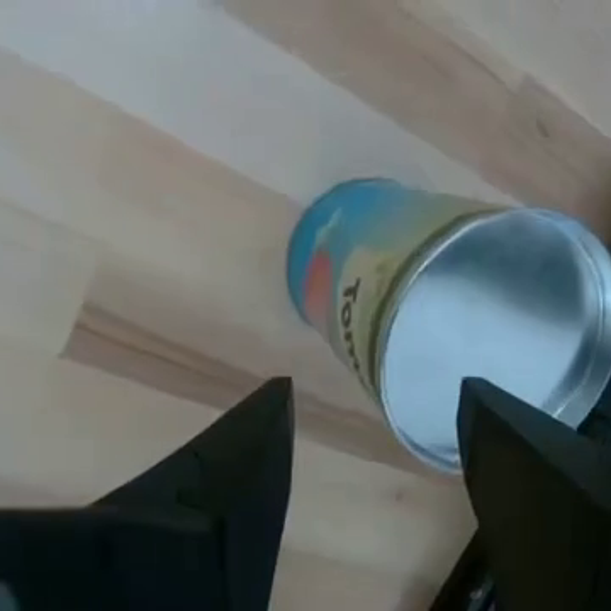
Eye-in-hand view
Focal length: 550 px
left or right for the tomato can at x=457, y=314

Right

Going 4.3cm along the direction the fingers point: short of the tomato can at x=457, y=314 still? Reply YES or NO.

NO

